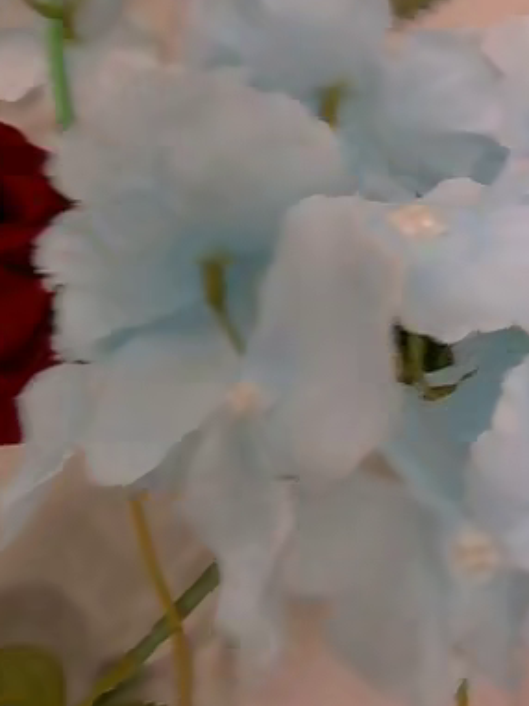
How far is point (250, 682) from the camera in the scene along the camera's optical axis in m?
0.210

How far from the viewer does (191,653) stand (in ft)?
0.712

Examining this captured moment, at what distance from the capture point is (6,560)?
243 millimetres

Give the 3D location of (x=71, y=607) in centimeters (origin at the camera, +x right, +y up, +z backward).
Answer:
(-6.3, -8.3, -23.4)

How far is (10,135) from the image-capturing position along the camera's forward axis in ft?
0.648

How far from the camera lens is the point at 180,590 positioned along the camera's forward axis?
0.218 metres

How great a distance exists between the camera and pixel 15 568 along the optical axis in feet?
0.794

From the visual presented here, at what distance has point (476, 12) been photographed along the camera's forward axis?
185mm

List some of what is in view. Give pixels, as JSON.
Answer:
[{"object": "blue flower", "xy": [361, 344]}]

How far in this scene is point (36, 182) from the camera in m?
0.193

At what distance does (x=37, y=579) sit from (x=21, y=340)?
0.093 m

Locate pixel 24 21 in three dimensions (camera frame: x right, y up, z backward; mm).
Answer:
(-77, 107, -237)

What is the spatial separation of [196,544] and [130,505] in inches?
0.99
